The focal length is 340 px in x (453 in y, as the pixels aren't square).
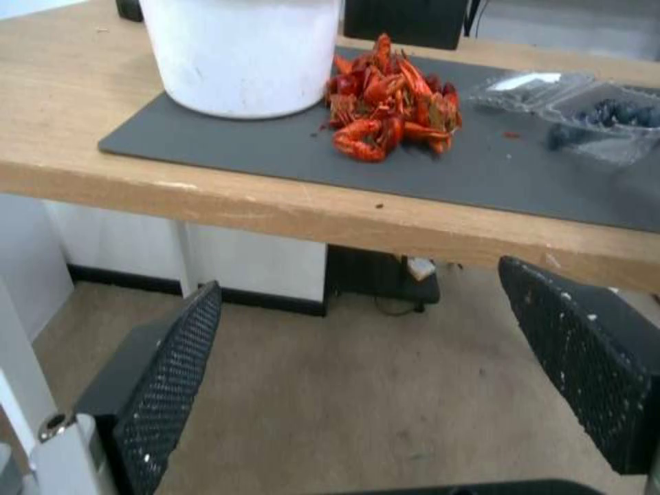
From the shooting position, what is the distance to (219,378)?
1.017 metres

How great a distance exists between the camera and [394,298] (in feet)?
4.240

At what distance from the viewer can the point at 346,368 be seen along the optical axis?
3.529 feet

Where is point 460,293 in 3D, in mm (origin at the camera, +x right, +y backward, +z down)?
(539, -1379, 122)

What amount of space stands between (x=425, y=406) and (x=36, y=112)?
100.1 cm

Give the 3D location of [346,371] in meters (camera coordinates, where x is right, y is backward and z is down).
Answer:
(0.051, -1.068, 0.282)

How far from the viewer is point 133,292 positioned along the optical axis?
1.234 m

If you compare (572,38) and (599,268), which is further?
(572,38)

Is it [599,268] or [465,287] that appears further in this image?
[465,287]

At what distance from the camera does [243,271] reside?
118.6 centimetres

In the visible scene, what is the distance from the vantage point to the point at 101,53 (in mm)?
447

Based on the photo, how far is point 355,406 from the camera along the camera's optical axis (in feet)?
3.236

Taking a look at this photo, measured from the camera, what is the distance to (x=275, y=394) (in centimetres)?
99.4

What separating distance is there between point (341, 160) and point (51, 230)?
4.139 ft

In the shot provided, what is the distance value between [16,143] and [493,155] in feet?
1.373

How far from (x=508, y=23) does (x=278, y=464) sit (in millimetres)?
3060

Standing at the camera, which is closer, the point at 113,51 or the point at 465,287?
the point at 113,51
